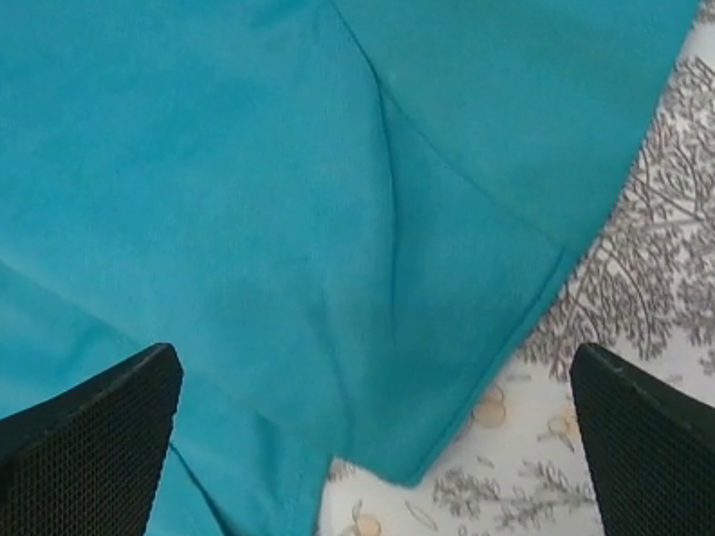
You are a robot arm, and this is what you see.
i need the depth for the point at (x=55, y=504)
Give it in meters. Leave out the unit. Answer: 0.096
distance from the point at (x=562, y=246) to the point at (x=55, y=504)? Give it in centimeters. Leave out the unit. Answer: 15.5
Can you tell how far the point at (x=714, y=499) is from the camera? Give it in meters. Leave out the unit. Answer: 0.085
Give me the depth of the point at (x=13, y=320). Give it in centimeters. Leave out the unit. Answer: 28.7
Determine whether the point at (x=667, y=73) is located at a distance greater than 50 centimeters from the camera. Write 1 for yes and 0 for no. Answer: 0
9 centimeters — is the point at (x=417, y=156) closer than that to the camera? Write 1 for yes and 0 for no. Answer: 0
